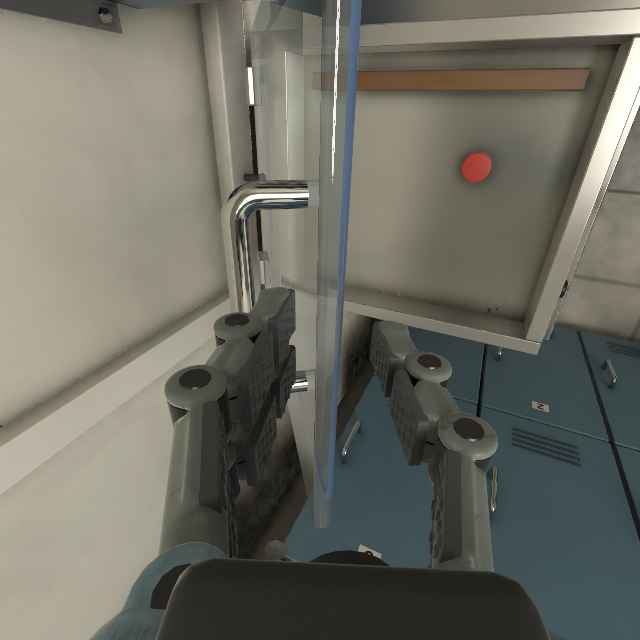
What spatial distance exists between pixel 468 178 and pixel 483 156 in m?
0.03

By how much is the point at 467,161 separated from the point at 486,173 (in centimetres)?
2.7

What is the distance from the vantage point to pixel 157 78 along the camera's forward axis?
44.8cm

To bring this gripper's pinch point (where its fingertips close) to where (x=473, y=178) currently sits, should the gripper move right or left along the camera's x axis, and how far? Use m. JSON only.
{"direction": "right", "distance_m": 0.184}

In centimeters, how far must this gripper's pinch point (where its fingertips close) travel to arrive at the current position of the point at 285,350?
2.0

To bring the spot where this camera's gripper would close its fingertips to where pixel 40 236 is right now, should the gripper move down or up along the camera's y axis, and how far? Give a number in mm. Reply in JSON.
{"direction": "up", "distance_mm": 96}

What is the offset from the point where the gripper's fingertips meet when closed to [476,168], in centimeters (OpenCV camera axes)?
(18.6, -19.6, 30.1)

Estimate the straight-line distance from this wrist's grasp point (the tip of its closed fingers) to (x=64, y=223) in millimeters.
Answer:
384

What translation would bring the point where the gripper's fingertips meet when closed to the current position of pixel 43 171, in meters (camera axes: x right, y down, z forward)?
(-0.276, -0.157, 0.213)

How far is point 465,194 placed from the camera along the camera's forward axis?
0.48 m

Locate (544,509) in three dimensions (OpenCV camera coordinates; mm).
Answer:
(444, 375, 723)

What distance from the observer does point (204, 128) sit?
0.54m

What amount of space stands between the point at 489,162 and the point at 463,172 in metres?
0.03

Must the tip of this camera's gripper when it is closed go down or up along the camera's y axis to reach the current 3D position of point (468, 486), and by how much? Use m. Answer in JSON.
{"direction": "down", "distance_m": 0.026}

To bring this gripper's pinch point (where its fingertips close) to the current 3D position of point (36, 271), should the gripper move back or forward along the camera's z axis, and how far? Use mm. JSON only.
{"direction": "forward", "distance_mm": 227}

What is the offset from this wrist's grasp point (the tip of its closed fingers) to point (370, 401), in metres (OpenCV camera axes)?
(0.130, 0.207, 0.836)

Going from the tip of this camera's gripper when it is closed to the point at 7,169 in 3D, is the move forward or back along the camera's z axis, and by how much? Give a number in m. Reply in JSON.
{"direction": "forward", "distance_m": 0.186}

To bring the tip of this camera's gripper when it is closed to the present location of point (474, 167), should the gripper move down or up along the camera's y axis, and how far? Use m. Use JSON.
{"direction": "up", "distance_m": 0.198}

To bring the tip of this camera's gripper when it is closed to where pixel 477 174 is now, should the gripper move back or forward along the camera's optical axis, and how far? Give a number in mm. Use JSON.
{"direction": "forward", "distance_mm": 303}

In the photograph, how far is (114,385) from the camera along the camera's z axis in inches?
17.94
